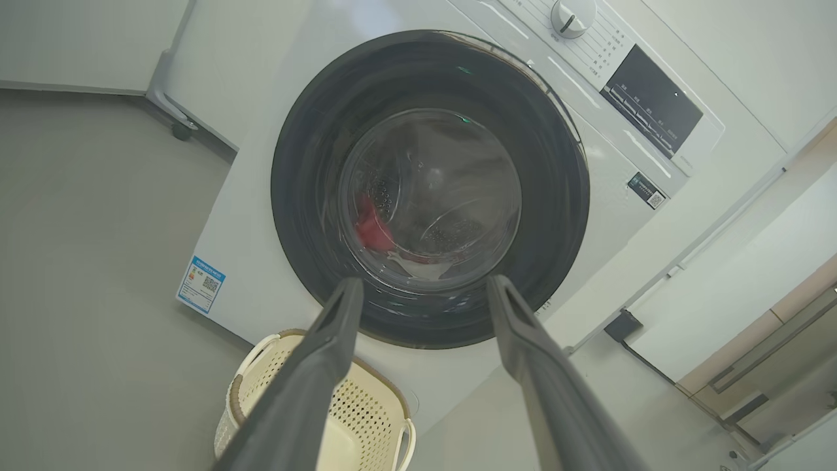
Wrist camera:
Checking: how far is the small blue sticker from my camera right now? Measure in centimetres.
56.1 centimeters
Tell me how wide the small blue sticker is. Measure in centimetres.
6.5 centimeters
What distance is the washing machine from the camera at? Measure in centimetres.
45.7 centimeters
